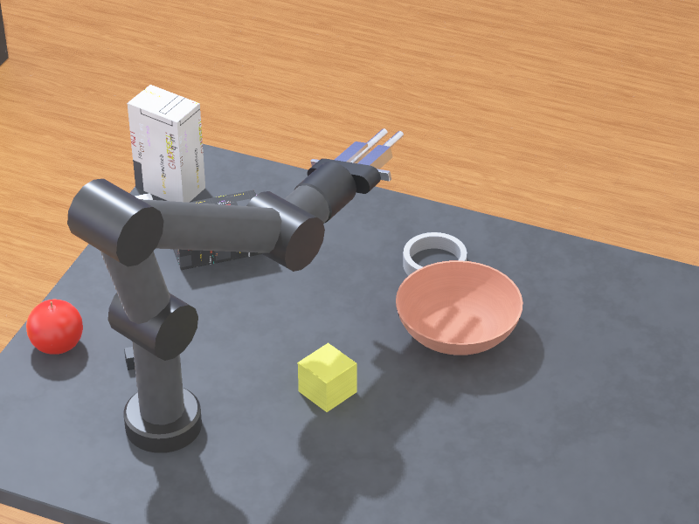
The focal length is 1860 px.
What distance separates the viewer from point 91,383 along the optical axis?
2569 millimetres

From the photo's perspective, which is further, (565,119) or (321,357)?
(565,119)

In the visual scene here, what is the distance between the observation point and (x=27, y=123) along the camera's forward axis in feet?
13.815

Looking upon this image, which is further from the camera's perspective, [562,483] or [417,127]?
[417,127]

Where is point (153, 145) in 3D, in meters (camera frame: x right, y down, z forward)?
(-0.297, -0.177, 2.821)

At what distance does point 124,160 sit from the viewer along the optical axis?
410.4cm

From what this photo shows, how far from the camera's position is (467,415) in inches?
99.17

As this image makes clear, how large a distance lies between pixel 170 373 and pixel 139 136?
545mm

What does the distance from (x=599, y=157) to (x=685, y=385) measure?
5.241 ft

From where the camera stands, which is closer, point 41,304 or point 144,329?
point 144,329

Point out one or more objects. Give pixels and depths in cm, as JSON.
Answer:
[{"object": "bowl", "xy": [459, 306], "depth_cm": 267.9}]

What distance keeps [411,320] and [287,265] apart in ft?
0.941

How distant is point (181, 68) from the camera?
14.358 ft

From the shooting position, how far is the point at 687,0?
459.5 cm

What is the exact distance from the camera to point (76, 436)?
249.2 centimetres

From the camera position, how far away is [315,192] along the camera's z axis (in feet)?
8.113

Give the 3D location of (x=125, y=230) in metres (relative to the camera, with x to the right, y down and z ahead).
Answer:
(-0.263, -0.036, 2.182)

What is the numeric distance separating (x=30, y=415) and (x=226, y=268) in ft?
1.297
